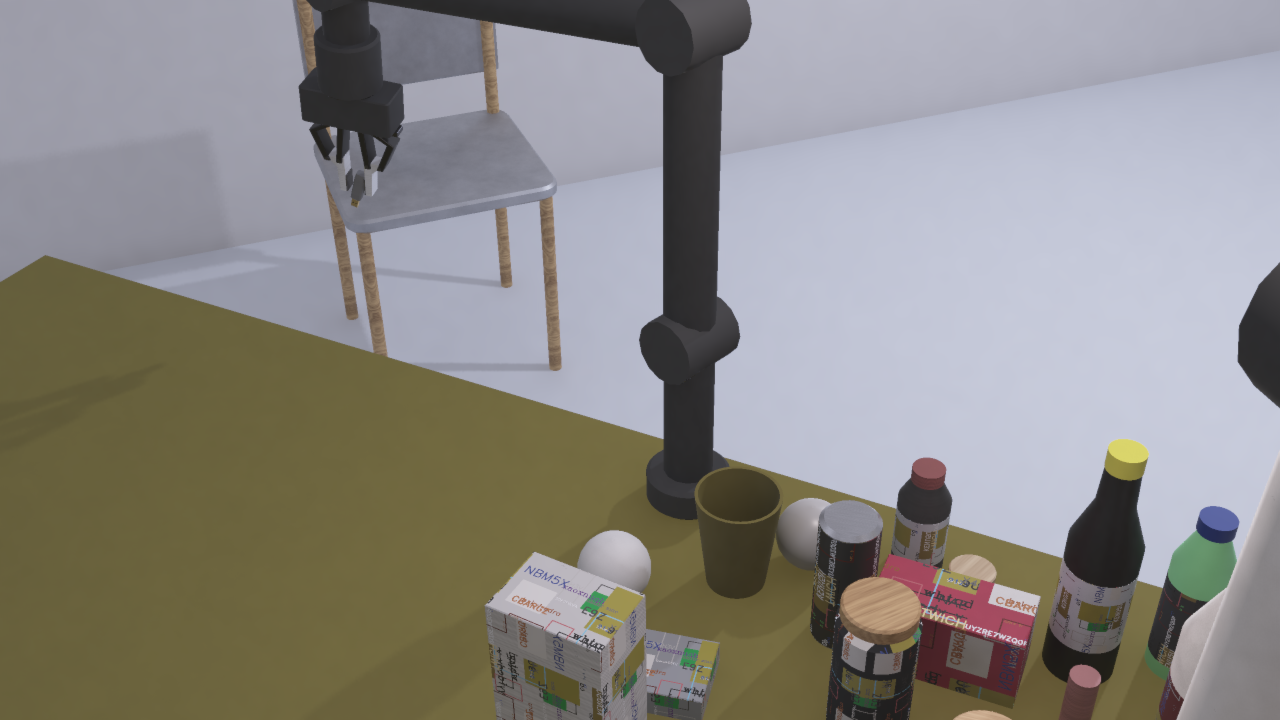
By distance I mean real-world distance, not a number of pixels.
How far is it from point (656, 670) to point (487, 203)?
1746mm

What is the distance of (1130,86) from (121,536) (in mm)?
3739

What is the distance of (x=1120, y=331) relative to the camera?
10.402 feet

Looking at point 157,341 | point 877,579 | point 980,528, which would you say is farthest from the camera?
point 980,528

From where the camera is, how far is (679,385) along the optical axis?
1.27m

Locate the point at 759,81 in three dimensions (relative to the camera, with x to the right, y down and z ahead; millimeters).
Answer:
(334, -780, 3853)

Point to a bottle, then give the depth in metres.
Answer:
(1192, 582), 1.107 metres

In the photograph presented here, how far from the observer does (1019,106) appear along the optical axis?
418.8 centimetres

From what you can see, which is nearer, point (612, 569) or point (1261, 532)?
point (1261, 532)

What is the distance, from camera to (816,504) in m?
1.26

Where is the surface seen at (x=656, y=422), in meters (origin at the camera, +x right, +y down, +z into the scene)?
(0.035, 0.132, 2.907)

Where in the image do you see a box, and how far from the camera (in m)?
(679, 674), 1.148 m

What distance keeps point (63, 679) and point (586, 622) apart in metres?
0.51

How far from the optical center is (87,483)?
1.40 m

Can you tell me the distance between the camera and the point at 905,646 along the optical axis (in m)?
1.04

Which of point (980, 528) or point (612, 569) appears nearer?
point (612, 569)

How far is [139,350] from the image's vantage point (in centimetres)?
160.2

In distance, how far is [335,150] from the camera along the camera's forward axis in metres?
1.56

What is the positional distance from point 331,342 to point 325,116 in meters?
0.27
